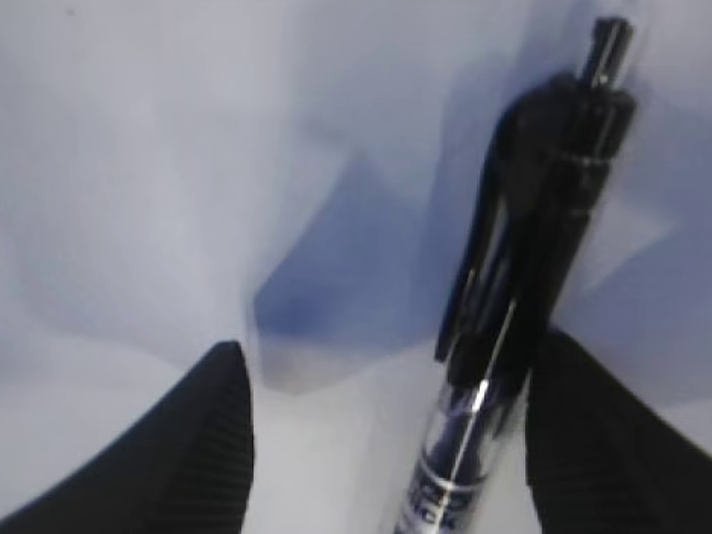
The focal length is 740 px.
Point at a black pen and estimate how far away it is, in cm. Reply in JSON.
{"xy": [557, 138], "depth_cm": 9.5}
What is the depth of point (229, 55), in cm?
10.4
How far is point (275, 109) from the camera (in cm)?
10.6
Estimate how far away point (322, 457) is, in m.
0.13
